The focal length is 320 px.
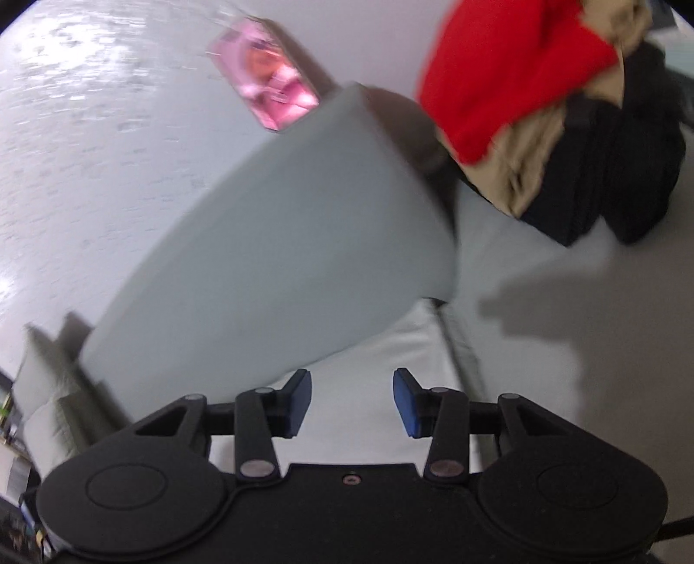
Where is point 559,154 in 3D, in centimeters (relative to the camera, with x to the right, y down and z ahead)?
(15.0, -10.4, 17.9)

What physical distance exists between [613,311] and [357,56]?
398 millimetres

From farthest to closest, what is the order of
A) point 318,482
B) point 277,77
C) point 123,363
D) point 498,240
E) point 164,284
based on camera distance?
1. point 123,363
2. point 164,284
3. point 277,77
4. point 498,240
5. point 318,482

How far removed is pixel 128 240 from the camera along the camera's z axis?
51.5 centimetres

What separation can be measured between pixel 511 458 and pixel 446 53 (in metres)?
0.32

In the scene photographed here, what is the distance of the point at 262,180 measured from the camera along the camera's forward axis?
1.134 feet

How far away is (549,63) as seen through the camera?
145mm

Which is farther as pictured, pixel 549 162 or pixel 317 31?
pixel 317 31

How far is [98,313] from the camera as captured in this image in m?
0.65

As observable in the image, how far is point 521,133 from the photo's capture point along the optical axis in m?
0.19

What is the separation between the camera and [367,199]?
13.04 inches

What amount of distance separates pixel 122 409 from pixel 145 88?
73.1 cm

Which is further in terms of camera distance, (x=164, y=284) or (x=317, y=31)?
(x=164, y=284)

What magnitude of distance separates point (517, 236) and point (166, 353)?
55.6 cm

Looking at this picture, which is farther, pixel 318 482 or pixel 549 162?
pixel 549 162

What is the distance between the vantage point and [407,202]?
1.063ft

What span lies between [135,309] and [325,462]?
0.43 metres

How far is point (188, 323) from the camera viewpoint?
45.5cm

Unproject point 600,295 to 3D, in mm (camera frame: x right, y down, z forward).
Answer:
(162, -2, 164)

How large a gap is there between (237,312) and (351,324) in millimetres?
160

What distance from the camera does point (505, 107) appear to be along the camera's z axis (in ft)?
0.61

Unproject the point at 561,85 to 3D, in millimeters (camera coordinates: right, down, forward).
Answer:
(140, -143, 145)

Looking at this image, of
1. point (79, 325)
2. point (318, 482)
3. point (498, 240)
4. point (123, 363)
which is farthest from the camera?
point (79, 325)
